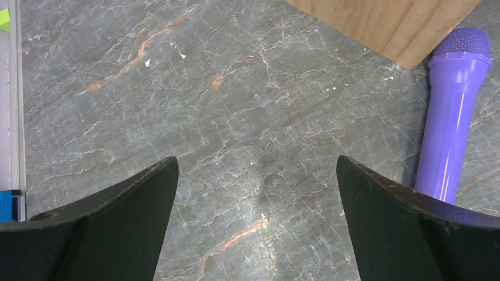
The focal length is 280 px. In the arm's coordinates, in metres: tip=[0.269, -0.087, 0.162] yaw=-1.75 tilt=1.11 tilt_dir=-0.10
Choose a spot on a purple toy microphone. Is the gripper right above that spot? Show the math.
Purple toy microphone: at (454, 116)
Spot straight below the gripper: (282, 177)
Offset right in the image ≈ 0.160 m
Offset up in the image ≈ 0.049 m
Image right, in the arm's axes = (cos(yaw), sin(yaw)) = (cos(-1.75), sin(-1.75)) = (-0.178, -0.984)
Image up, in the arm's axes = (-sin(yaw), cos(yaw)) = (0.984, -0.178)
Move = offset right × image right + offset up × image up = 0.160 × (-0.178, -0.984) + 0.049 × (0.984, -0.178) = (0.020, -0.166) m
Goal = tip + move = (0.269, -0.087) + (0.020, -0.166) = (0.289, -0.253) m
Length of the move = √(0.020² + (-0.166)²) = 0.167 m
Lined up (within 0.02 m)? 0.167 ≥ 0.02, so no
